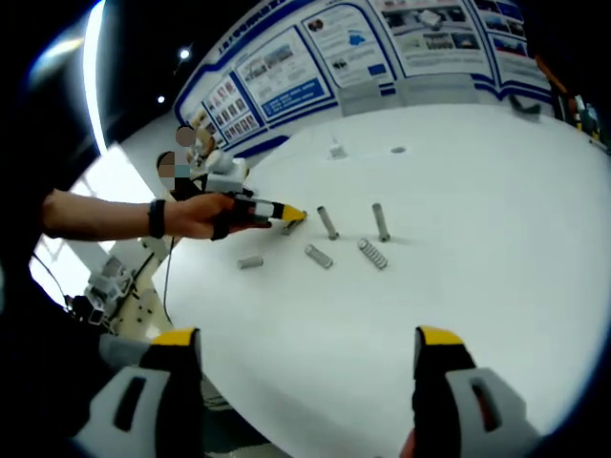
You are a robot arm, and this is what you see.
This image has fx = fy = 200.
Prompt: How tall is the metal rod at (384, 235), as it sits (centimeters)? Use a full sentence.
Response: As it sits, the metal rod at (384, 235) is 5.5 centimeters tall.

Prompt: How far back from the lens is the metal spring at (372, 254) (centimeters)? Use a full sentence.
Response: The camera is separated from the metal spring at (372, 254) by 24.7 centimeters.

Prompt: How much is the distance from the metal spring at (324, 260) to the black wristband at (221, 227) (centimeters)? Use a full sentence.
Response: The distance of the metal spring at (324, 260) from the black wristband at (221, 227) is about 17.5 centimeters.

